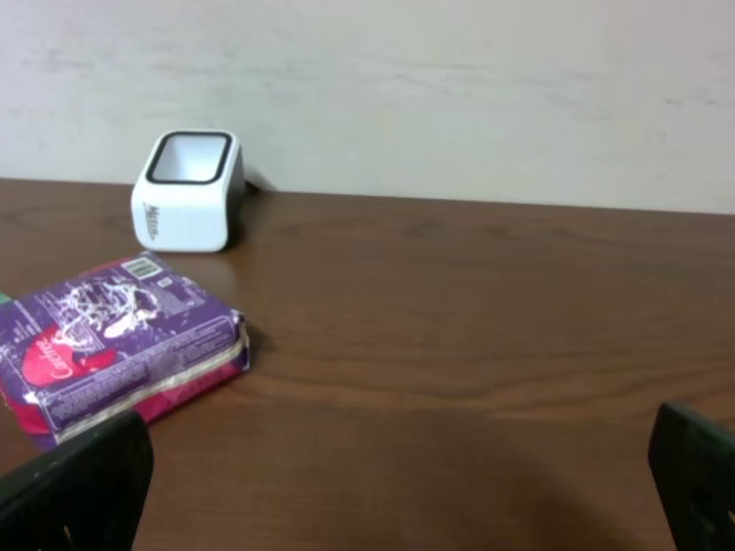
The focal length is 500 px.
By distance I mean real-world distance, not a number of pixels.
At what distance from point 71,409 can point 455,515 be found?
0.206m

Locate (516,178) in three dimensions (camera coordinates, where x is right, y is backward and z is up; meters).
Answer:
(0.183, -0.600, 0.119)

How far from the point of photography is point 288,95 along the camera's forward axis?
57.2 cm

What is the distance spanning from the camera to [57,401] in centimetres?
25.7

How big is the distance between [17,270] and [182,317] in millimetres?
261

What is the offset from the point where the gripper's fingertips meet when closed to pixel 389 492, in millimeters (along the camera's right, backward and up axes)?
(8, -175, -83)

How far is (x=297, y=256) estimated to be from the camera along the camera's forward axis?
49.1cm

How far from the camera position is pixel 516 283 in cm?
44.9

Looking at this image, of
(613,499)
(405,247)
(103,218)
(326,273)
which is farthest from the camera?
(103,218)

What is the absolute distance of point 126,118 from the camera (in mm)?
602

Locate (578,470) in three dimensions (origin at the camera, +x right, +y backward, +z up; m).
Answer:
(0.121, -0.279, -0.113)

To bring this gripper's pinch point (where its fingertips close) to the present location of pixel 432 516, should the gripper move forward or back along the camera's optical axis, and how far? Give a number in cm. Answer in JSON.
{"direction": "forward", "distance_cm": 16.2}

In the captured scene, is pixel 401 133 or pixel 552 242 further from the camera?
pixel 401 133

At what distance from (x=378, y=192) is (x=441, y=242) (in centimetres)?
14.2

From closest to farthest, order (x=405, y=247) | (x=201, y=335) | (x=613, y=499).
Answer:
(x=613, y=499) < (x=201, y=335) < (x=405, y=247)

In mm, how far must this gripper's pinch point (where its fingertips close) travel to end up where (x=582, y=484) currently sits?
227

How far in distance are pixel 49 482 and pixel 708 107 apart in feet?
2.206

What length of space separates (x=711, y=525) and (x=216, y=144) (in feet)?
1.695

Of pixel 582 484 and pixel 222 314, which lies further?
pixel 222 314

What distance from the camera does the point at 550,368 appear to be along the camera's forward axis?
1.159 ft

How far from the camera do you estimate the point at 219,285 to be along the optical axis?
1.465ft

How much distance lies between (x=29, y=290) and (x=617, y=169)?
24.66 inches

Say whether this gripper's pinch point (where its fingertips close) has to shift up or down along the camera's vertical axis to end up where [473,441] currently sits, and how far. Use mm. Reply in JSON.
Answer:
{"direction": "down", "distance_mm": 66}

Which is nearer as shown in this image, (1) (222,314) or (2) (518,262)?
(1) (222,314)

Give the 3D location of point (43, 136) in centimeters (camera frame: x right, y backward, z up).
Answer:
(-39.6, -62.3, 17.0)

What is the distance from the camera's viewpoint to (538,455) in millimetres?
289

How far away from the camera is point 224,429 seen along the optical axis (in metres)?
0.307
